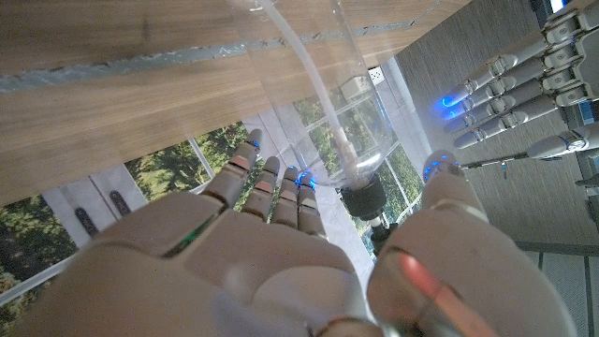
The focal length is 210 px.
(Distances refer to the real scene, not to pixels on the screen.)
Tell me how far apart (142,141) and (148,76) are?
0.172m

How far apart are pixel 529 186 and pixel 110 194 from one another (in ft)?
6.682

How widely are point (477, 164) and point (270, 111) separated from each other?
1589 millimetres

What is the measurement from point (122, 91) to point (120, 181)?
0.236 metres

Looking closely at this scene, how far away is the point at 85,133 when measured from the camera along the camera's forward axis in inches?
8.56

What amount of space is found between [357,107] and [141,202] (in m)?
0.398

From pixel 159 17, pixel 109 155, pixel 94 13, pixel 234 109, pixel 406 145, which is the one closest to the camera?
pixel 94 13

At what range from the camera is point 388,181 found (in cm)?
72.3

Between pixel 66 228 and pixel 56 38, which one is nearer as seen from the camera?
pixel 56 38

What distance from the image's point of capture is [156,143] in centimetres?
35.1

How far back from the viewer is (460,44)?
1151 mm

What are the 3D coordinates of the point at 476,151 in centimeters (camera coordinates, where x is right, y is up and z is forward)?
(118.4, 15.7, 142.9)

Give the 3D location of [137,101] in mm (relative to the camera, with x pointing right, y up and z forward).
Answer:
(-167, 69, 210)

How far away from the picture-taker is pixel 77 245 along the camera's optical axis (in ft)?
1.036

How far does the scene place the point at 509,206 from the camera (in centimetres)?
147.6

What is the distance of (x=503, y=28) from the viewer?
102.7 centimetres

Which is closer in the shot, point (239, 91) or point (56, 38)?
point (56, 38)

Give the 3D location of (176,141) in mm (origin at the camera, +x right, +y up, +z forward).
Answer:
(-238, 59, 392)

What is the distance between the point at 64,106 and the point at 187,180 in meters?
0.250

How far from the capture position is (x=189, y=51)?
180mm

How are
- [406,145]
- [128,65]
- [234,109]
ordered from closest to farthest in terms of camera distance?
[128,65], [234,109], [406,145]

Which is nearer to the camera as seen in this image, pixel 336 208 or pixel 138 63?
pixel 138 63

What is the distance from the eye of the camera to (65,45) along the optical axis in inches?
4.79
